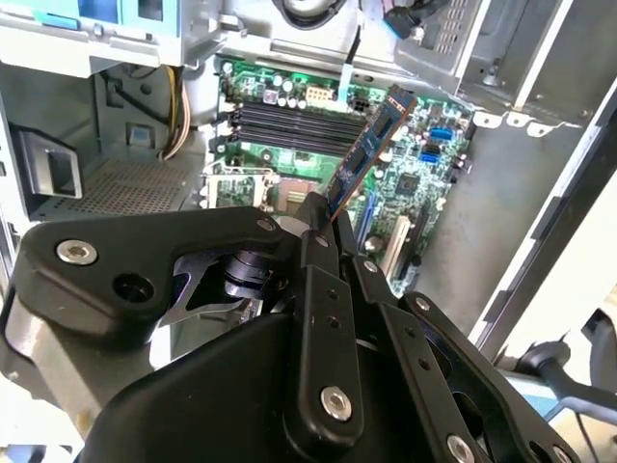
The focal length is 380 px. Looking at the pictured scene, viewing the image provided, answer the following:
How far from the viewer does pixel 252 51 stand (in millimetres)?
326

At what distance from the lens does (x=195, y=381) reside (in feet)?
0.21

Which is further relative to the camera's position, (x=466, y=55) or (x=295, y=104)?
(x=295, y=104)

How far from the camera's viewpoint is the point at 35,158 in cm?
21.3

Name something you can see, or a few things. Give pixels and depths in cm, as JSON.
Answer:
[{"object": "green motherboard", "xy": [424, 184], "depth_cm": 39.4}, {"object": "ram", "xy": [371, 145], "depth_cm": 13.2}]

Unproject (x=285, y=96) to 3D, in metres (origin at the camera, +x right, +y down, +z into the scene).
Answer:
(-0.019, -0.117, 0.334)

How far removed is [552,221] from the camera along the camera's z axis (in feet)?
0.81

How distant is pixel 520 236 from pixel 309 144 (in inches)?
7.69

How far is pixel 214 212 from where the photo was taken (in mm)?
102

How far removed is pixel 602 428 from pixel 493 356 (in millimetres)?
487

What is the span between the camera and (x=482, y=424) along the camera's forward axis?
8.8 cm

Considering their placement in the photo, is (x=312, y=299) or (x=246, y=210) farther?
(x=246, y=210)

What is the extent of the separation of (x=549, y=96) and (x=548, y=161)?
0.163 ft

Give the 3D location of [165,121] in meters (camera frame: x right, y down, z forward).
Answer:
(-0.131, -0.101, 0.350)

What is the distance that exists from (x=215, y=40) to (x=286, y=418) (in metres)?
0.27

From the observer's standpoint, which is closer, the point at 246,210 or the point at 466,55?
the point at 246,210

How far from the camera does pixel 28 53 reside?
0.598 feet

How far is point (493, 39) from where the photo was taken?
0.34 metres
